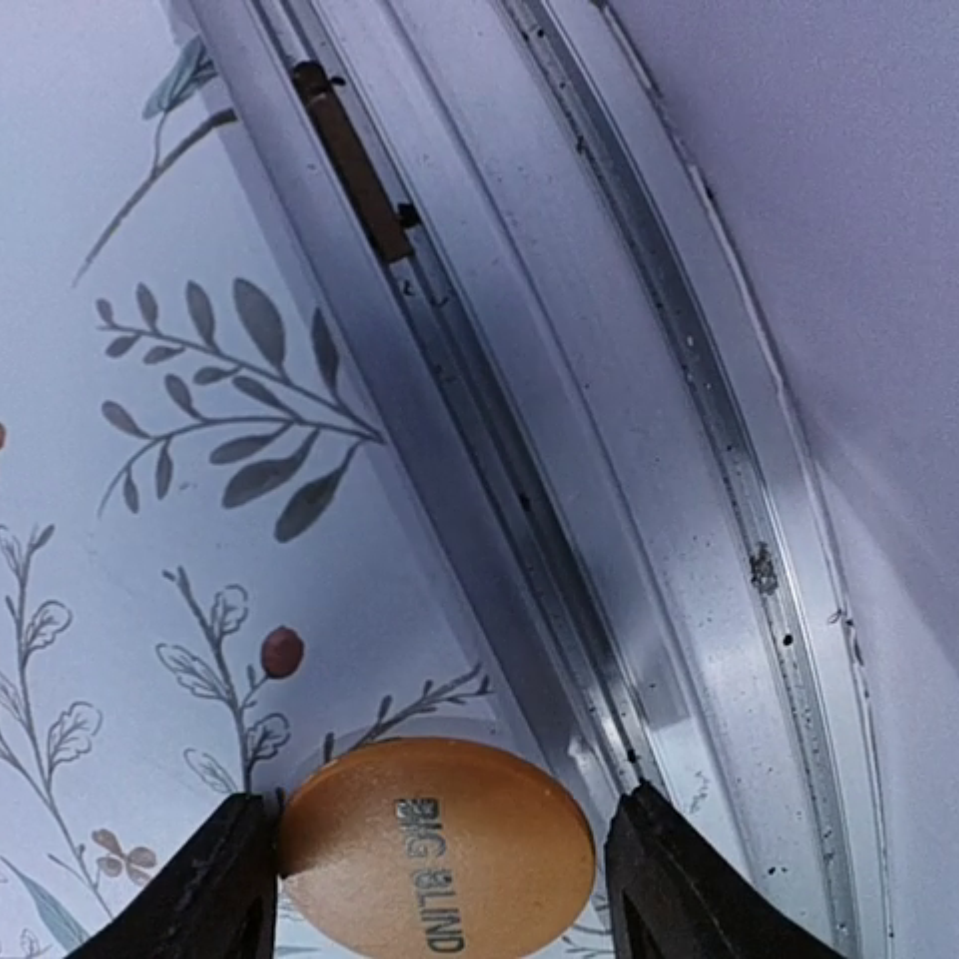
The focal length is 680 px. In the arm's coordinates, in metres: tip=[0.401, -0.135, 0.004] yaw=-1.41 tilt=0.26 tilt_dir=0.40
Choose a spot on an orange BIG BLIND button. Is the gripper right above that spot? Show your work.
Orange BIG BLIND button: at (422, 848)
Spot straight below the gripper: (441, 824)
Gap right in the picture ~ -0.002 m
Gap up in the picture ~ 0.002 m
Picture right, in the arm's axes = (cos(yaw), sin(yaw)) = (cos(-1.41), sin(-1.41)) = (0.160, -0.987)
Picture up, in the arm's axes = (-sin(yaw), cos(yaw)) = (0.987, 0.160)
Move = gap right * picture right + gap up * picture up = -0.002 * (0.160, -0.987) + 0.002 * (0.987, 0.160) = (0.002, 0.002) m
Goal = tip + move = (0.401, -0.135) + (0.002, 0.002) = (0.403, -0.133) m
Distance to move = sqrt(0.002**2 + 0.002**2) = 0.003 m
Lined up (within 0.02 m)? 0.003 < 0.02, so yes
